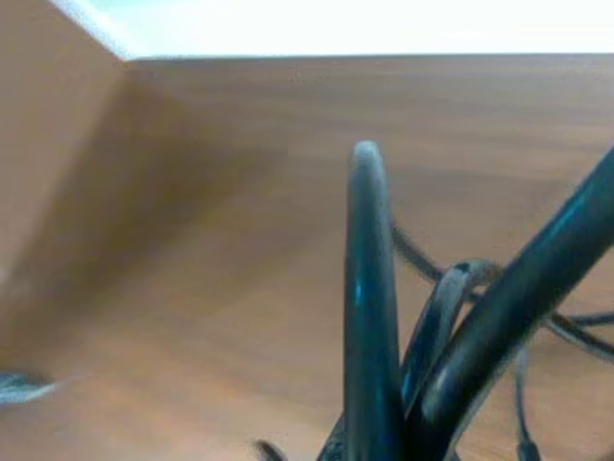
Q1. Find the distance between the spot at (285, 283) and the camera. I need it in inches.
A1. Depth: 25.6 in.

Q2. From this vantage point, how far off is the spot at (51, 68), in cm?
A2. 97.8 cm.

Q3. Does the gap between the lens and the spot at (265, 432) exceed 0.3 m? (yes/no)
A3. yes

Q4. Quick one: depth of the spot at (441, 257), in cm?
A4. It's about 55.1 cm away.

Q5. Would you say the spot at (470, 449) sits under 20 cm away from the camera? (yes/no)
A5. no

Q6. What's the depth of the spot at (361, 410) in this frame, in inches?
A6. About 2.8 in from the camera.

